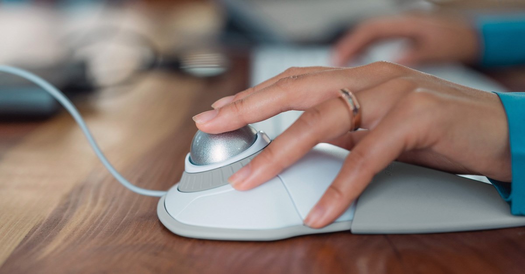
The mouse base length in mm?
=> 127 mm
Distance from the silver trackball ball at x=220, y=145 to the mouse base at x=240, y=232 in mm?
=> 72 mm
How long does the silver trackball ball measure from end to end in mm?
=> 51 mm
